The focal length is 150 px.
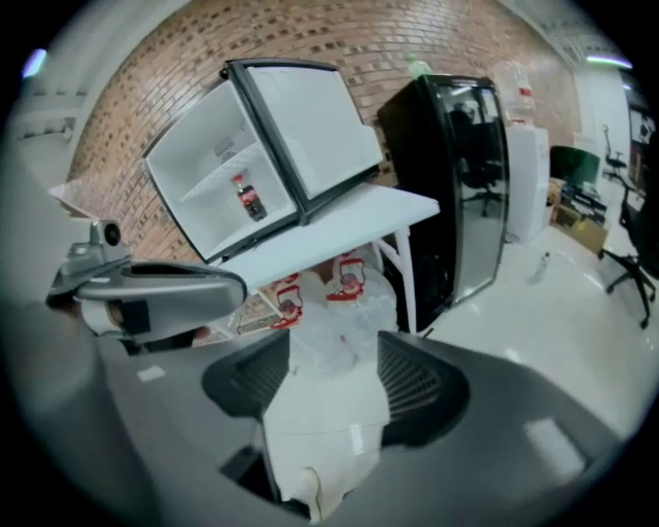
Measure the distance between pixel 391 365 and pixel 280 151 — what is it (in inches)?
16.37

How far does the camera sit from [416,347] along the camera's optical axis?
2.42 inches

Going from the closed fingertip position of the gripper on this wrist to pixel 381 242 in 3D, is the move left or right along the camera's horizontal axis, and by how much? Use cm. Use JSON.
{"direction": "right", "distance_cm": 18.2}

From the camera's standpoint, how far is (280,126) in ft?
0.96

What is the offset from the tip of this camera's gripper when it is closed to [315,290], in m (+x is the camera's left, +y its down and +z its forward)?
(0.063, 0.099, 0.597)

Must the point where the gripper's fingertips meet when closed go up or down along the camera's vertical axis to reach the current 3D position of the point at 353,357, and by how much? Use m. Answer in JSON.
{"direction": "down", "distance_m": 0.482}

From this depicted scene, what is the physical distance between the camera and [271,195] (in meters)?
0.58

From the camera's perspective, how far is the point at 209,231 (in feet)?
1.64

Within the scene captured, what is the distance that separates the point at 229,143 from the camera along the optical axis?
45.4 cm

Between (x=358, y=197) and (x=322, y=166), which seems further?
(x=358, y=197)

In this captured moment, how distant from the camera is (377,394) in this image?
57.4 centimetres

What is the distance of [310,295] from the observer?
2.247ft

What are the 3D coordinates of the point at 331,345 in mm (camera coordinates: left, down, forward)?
(-1, 365, 598)

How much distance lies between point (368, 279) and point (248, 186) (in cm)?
52.1

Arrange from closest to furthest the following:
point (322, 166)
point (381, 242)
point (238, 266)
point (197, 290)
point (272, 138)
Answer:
point (197, 290)
point (272, 138)
point (322, 166)
point (238, 266)
point (381, 242)

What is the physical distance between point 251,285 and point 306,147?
1.136 feet

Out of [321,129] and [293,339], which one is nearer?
[321,129]

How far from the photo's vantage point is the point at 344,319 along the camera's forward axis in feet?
1.70

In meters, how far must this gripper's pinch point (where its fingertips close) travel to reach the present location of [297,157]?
0.37

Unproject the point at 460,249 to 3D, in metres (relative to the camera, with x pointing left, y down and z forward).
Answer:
(-0.538, -0.034, 0.535)

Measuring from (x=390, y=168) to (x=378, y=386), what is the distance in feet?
3.68

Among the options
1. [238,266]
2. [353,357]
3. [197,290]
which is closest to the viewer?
[197,290]

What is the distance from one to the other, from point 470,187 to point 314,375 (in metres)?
1.15

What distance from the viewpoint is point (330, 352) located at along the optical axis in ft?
1.95

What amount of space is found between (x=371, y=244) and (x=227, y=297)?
814 millimetres

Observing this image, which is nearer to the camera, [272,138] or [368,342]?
[272,138]

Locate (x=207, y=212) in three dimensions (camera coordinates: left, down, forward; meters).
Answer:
(0.489, -0.179, 0.510)
